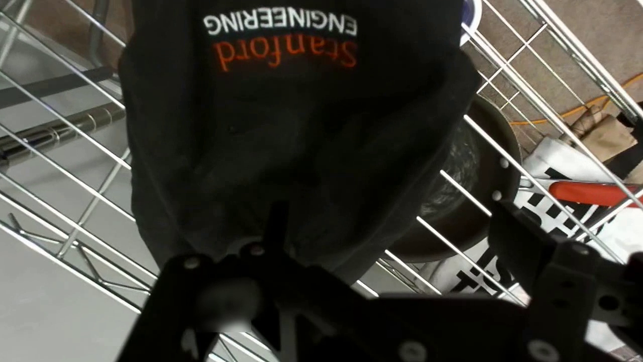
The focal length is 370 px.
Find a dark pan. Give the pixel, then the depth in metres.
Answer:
(481, 151), 0.499 metres

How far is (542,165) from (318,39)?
0.442m

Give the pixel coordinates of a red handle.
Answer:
(587, 193)

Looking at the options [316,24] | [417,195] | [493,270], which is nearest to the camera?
[316,24]

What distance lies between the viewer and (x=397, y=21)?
164 mm

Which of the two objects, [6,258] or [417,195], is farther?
[6,258]

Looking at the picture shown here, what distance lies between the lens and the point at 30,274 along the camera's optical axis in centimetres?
54.1

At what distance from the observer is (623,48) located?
112.9 cm

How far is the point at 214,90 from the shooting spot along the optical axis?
0.173 meters

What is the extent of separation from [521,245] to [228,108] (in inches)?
5.37

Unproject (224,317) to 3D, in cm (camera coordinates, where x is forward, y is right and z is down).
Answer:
(11.4, -3.1, 4.2)

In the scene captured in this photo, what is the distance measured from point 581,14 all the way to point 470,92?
4.082 feet

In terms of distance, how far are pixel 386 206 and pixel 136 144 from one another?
12.6cm

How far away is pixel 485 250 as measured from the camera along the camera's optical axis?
0.518 metres

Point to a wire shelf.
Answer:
(502, 60)

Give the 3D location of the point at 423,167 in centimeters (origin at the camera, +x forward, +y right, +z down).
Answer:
(17.3, 4.7, -0.7)

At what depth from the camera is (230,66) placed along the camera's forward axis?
0.560 ft

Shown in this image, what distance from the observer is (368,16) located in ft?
0.539

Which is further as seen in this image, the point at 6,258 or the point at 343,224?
the point at 6,258

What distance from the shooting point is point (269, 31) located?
0.547 feet
